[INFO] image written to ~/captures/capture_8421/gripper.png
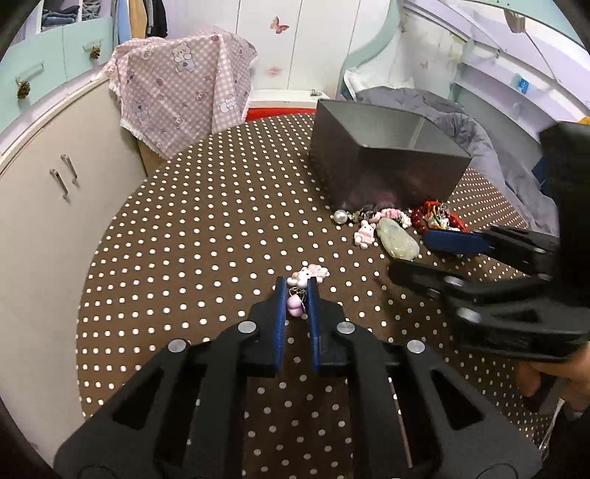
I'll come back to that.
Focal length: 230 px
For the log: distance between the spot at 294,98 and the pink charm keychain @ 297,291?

56.6 in

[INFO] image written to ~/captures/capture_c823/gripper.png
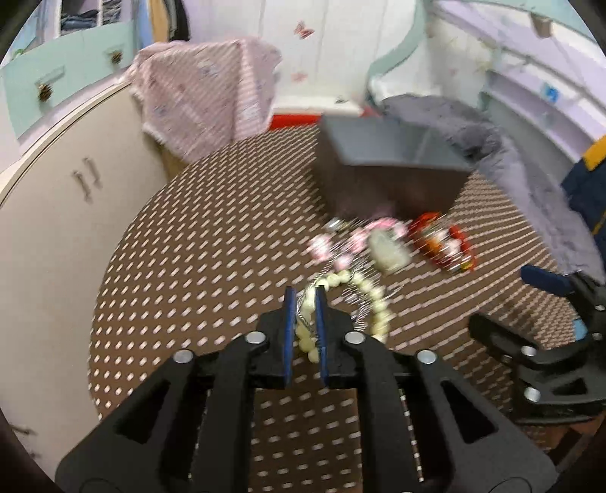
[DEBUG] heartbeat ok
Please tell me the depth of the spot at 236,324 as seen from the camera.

5.6 in

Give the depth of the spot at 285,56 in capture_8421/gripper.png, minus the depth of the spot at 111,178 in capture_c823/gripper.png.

25.7 in

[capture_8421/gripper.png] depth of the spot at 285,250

6.2 in

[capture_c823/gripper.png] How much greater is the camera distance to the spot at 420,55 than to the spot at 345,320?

43.2 in

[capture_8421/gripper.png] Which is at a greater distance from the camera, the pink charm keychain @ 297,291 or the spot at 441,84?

the spot at 441,84

